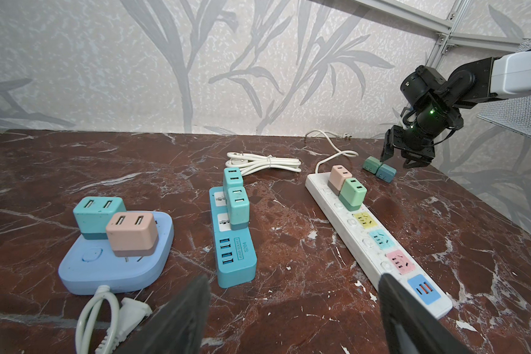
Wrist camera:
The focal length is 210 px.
Would the gripper be moving toward the teal charger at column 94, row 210 if it traveled left? Answer yes or no.
yes
Say right or left: where is the teal power strip at column 236, row 259 relative to the gripper jaws in the photo?
left
Should the white power strip at column 380, row 255 be slid right or left to be centred horizontally, assuming the camera doesn't move?
left
Looking at this image, if the gripper moves 7.4 centimeters forward, will the fingertips travel beyond the teal power strip at column 236, row 259? Answer yes or no.
no
